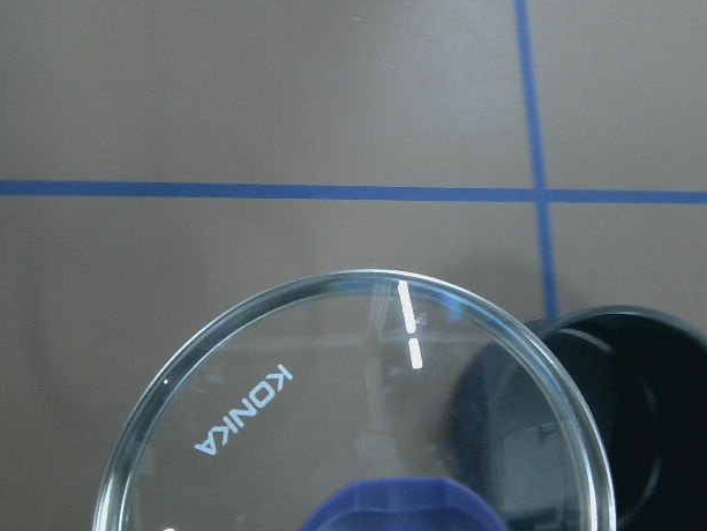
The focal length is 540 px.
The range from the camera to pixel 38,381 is 34.1 cm.
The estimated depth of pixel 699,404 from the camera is 34.5 cm.
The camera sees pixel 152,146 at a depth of 36.6 cm.
